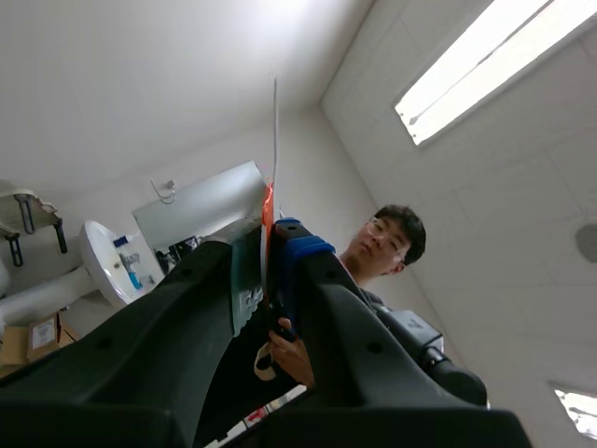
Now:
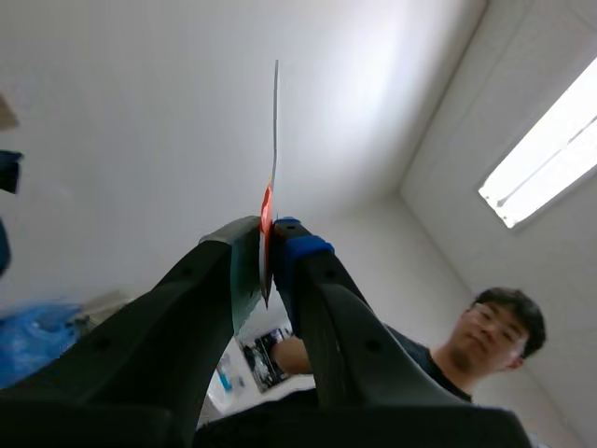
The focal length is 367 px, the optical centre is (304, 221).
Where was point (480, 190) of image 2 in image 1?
[396, 107]
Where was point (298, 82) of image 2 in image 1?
out of view
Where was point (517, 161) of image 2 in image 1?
[431, 80]
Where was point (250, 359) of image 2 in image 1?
[163, 263]
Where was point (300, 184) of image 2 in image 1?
[218, 81]
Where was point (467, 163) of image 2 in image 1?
[387, 78]
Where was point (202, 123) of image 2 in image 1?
out of view
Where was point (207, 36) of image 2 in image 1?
out of view
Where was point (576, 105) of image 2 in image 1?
[489, 25]
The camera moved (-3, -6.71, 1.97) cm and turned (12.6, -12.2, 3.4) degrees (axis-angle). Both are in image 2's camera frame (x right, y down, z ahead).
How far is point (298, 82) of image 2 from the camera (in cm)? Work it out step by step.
Match in image 1: out of view, so can't triangulate
Depth ~ 129.7 cm
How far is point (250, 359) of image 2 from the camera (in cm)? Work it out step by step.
Match in image 1: (163, 263)
Lens distortion: small
Corrected for the turn = (163, 263) rotated by (-12.6, 12.2, -3.4) degrees = (247, 350)
Shift in y = 350 - 359 = -9 px, too small to triangulate
Depth ~ 248.2 cm
